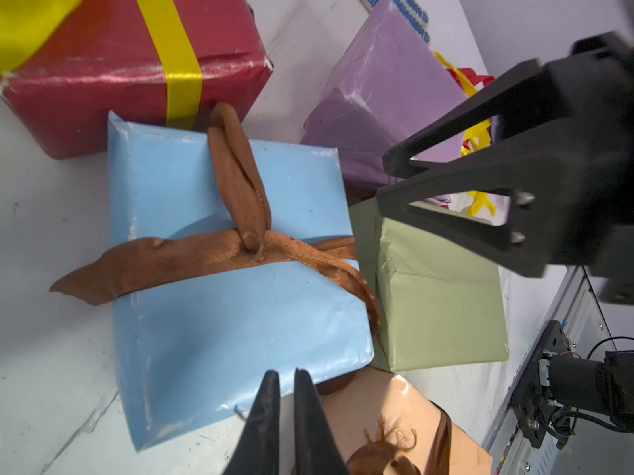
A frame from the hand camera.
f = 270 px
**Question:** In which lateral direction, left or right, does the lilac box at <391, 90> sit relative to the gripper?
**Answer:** right

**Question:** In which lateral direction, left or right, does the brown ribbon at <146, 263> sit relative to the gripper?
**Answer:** left

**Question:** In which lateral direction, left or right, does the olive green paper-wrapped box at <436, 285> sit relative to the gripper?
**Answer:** right

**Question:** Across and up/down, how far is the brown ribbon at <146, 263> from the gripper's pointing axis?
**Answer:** left: 6.2 cm, then up: 2.7 cm

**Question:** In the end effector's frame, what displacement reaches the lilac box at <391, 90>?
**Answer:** right: 8.3 cm, then up: 8.8 cm, then forward: 18.6 cm

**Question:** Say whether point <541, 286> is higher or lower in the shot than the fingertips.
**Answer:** higher

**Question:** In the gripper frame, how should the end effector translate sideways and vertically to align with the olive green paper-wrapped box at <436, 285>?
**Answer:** right: 12.2 cm, then down: 5.0 cm

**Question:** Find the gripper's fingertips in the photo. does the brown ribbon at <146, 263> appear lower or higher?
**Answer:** higher

